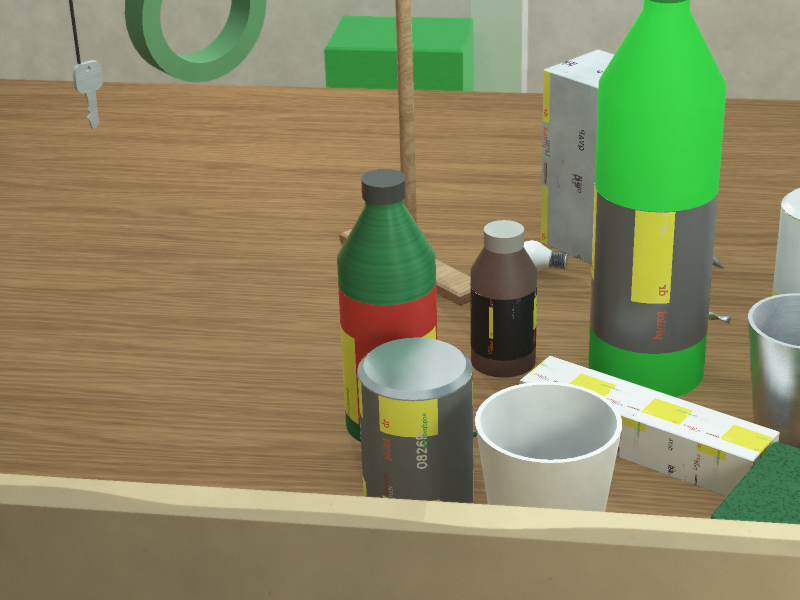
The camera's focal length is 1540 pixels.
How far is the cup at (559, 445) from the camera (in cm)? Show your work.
Actual size ≈ 8.3 cm
Edge pixels: (478, 440), (617, 449)
Size in the image = √((617 - 478)² + (449 - 440)²) = 139 px
Depth = focal length · actual size / size in the image = 1540 · 8.3 / 139 = 92.0 cm
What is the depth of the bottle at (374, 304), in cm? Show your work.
Actual size ≈ 6.7 cm
Edge pixels: (339, 306), (436, 303)
Size in the image = √((436 - 339)² + (306 - 303)²) = 97 px
Depth = focal length · actual size / size in the image = 1540 · 6.7 / 97 = 106.4 cm
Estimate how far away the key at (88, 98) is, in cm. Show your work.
Actual size ≈ 4.1 cm
Edge pixels: (88, 61), (88, 119)
Size in the image = 119 - 61 = 58 px
Depth = focal length · actual size / size in the image = 1540 · 4.1 / 58 = 108.9 cm
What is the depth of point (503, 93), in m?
1.697
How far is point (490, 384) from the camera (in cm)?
117.2
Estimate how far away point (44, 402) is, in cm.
116.7
